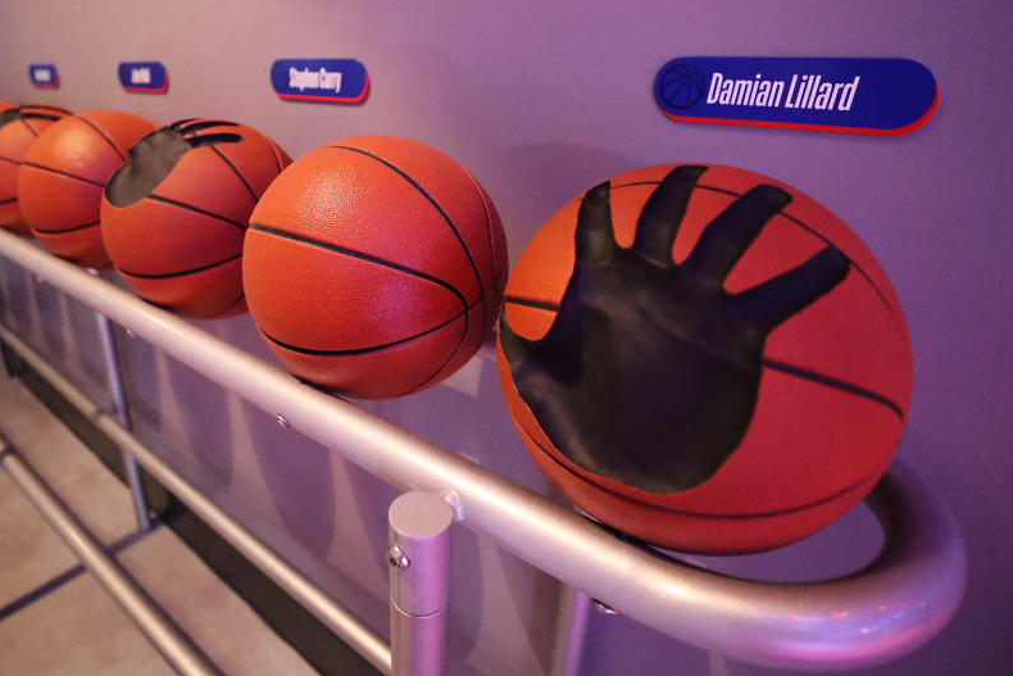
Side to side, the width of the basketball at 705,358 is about 23cm.
